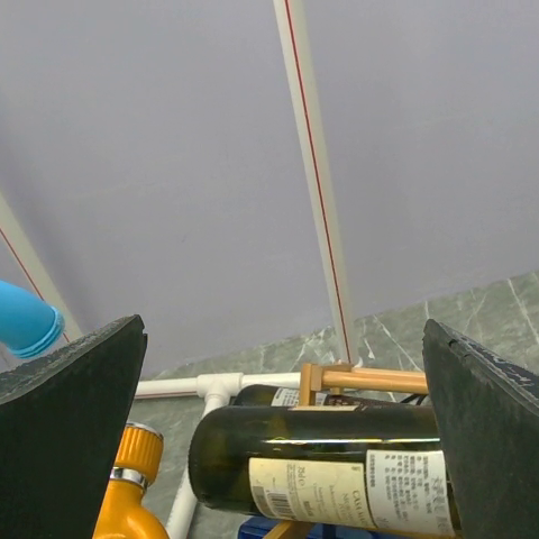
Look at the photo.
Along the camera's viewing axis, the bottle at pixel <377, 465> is 27.4 centimeters out.
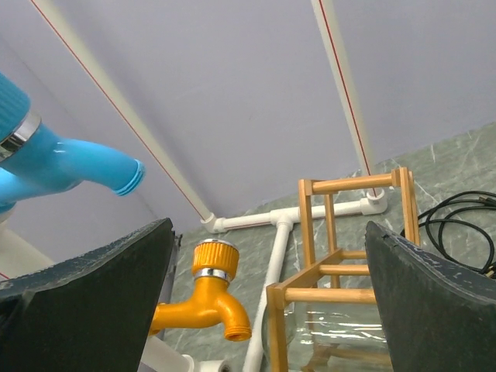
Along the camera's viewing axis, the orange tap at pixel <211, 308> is 25.3 centimeters out.
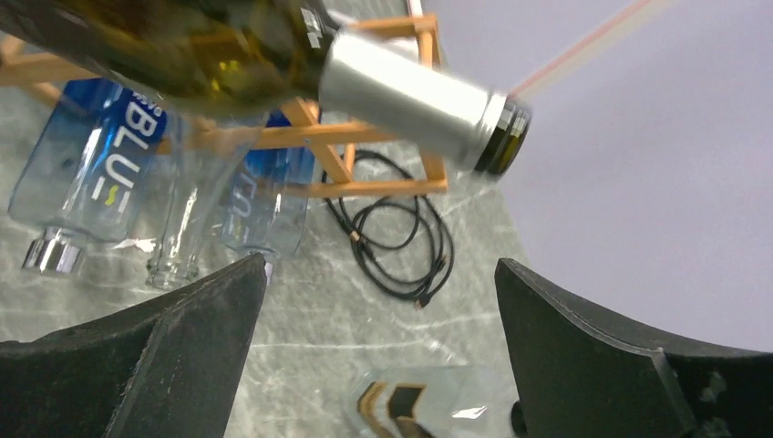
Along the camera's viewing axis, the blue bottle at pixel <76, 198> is 29.1 centimeters out.
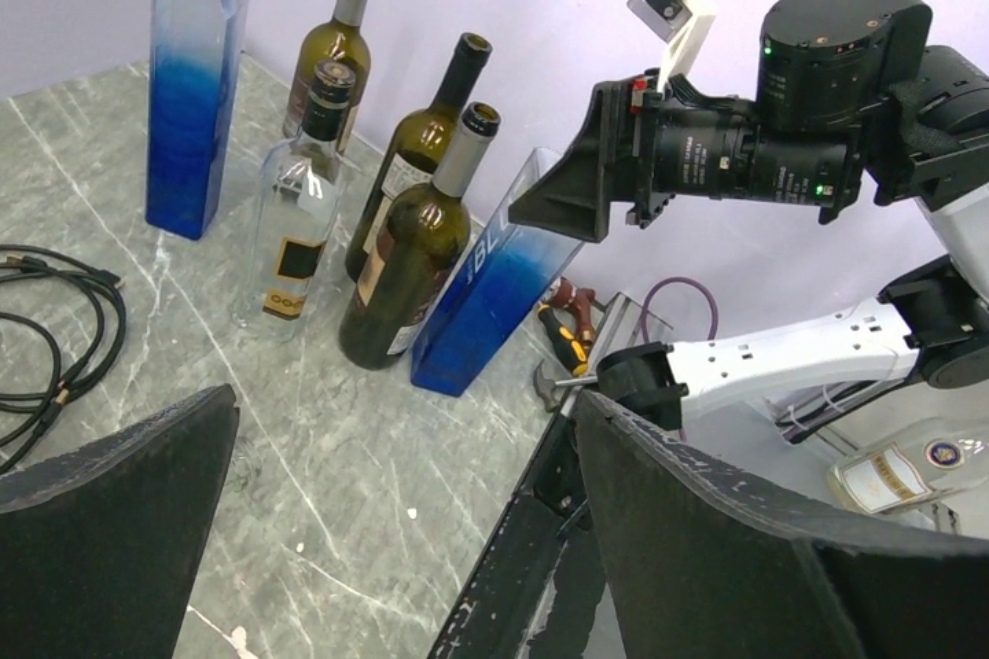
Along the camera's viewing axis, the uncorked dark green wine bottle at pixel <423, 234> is 48.2 centimeters out.
